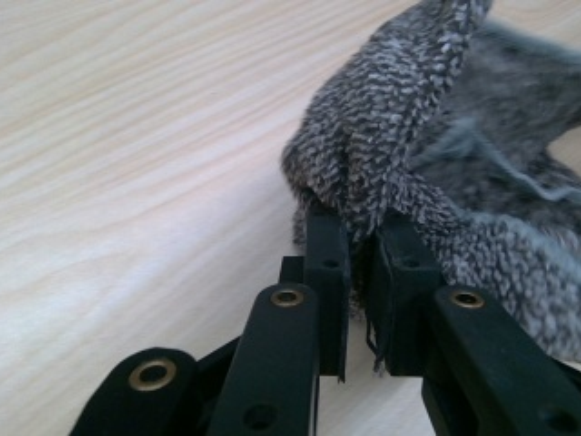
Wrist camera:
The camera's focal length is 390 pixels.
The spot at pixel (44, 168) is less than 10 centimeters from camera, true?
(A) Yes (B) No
(B)

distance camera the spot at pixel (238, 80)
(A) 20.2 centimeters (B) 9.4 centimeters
(A)

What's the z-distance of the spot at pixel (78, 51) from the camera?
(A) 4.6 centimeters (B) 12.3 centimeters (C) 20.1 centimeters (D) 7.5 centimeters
(C)

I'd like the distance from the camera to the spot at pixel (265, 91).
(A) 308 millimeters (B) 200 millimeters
(B)

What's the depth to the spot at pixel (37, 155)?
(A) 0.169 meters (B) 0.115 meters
(A)

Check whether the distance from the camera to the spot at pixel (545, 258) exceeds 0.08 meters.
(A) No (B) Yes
(B)

